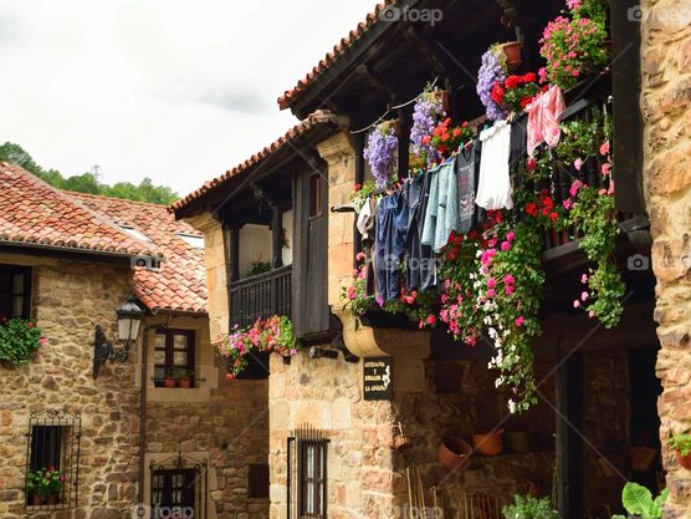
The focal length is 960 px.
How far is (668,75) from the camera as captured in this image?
18.1ft

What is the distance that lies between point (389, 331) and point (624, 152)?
4.43m

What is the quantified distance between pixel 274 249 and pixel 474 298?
519 cm

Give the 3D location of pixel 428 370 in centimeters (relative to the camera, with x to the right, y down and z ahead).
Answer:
(86, 115, 994)

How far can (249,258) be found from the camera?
44.1 ft

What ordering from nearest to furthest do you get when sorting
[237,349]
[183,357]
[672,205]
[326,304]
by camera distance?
[672,205] → [326,304] → [237,349] → [183,357]

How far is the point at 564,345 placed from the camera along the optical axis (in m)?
8.32

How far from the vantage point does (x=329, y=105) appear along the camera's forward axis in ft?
33.7

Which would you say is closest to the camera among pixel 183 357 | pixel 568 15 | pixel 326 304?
pixel 568 15

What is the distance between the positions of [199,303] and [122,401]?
1973 millimetres

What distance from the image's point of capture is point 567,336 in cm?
831

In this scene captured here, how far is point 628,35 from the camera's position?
5.80 meters

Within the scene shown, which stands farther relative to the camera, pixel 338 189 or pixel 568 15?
pixel 338 189

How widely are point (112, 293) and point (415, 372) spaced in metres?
7.21

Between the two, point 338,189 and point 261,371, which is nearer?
point 338,189

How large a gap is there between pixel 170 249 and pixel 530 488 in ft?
31.5

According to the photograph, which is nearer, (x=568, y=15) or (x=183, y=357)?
(x=568, y=15)

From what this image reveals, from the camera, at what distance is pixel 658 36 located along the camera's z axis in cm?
561

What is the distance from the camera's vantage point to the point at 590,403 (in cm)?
1051

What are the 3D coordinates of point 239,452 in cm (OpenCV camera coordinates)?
(-178, 324, 1611)

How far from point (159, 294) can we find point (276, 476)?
15.1 feet

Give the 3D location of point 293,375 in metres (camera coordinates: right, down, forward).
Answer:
(-0.64, 1.44, 11.88)

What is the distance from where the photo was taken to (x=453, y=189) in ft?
25.1
